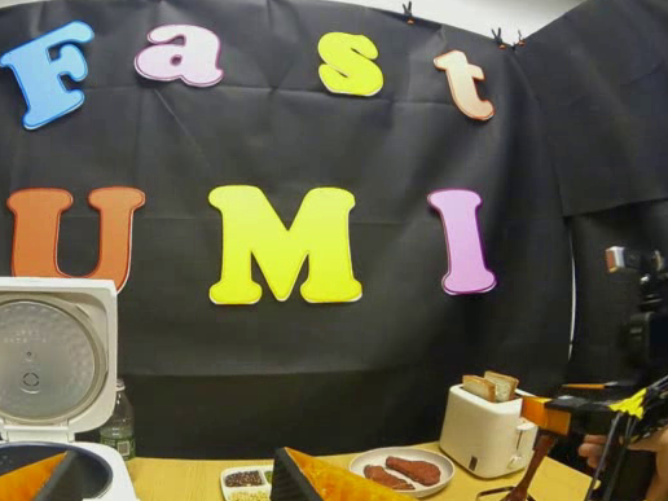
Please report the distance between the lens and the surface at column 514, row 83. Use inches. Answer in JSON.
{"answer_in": 41.2}
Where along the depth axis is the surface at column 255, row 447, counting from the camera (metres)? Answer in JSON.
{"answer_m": 0.796}
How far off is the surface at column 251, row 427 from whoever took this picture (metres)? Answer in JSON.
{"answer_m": 0.800}
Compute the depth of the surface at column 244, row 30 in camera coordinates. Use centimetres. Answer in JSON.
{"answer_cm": 93.8}
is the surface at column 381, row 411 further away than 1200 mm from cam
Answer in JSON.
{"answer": false}
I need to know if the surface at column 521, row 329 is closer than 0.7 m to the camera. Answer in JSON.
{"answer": false}
